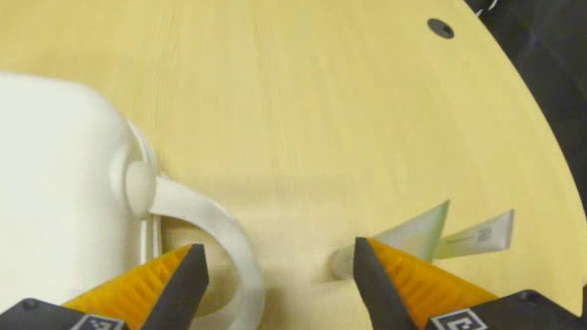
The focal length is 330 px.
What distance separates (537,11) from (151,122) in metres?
0.93

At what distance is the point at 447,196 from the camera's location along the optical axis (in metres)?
0.35

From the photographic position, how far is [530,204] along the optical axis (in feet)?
1.24

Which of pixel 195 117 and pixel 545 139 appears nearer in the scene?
pixel 195 117

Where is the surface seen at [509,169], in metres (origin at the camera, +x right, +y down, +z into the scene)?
(0.307, 0.024, 0.382)

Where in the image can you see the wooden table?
(289, 67)

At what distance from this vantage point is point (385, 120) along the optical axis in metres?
0.36

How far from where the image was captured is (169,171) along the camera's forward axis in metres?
0.29

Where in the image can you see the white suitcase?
(9, 196)

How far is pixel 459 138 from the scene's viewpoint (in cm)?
38.1

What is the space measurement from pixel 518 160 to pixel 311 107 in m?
0.33

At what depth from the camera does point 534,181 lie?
39.4 cm

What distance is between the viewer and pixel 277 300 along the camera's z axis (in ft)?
0.88

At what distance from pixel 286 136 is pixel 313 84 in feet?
0.28

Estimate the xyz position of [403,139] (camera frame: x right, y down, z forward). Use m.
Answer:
(0.130, -0.030, 0.359)

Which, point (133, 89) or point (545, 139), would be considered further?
point (545, 139)

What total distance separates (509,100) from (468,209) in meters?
0.25

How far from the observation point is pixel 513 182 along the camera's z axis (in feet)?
1.24
